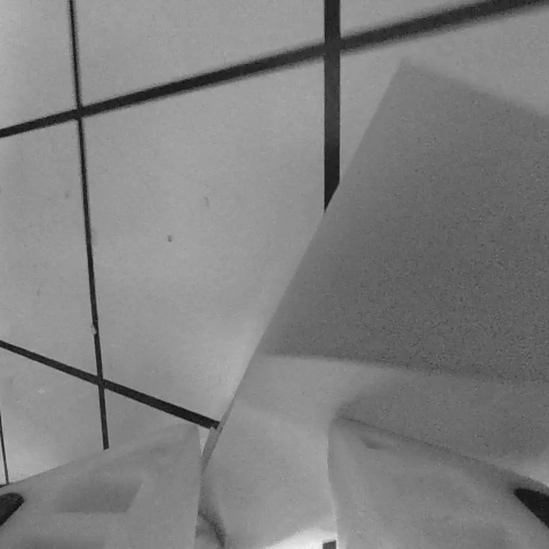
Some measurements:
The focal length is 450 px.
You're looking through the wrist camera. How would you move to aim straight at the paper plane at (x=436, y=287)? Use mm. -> 34 mm to the right and 31 mm up
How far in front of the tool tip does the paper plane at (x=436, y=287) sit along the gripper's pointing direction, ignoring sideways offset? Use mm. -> 11 mm
